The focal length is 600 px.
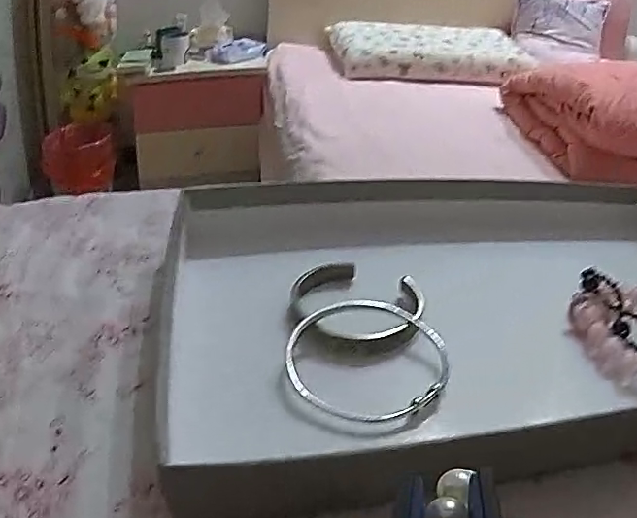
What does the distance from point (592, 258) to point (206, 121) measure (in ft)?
5.779

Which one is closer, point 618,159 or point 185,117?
point 618,159

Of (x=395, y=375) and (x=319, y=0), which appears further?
(x=319, y=0)

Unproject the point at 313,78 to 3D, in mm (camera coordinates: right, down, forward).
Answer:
(-32, -554, 1792)

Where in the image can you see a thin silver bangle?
(366,369)

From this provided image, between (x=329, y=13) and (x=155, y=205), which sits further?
(x=329, y=13)

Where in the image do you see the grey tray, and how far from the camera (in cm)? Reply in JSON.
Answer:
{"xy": [274, 479], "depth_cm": 18.7}

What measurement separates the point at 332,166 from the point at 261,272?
93.9cm

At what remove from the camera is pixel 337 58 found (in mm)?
1962

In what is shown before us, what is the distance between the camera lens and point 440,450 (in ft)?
0.626

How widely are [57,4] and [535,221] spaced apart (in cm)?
198.5

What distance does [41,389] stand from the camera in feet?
0.840

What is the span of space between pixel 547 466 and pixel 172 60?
1964mm

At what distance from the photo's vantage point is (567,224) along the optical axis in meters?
0.390

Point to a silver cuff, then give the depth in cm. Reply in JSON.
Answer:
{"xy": [350, 314], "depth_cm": 30.4}

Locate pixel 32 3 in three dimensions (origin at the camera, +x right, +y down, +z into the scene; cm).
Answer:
(-107.8, -94.0, 187.0)

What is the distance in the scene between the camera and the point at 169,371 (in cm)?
23.9

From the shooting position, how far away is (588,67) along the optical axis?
137.5 centimetres

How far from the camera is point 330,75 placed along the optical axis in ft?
5.974

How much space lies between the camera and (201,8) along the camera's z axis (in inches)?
81.81
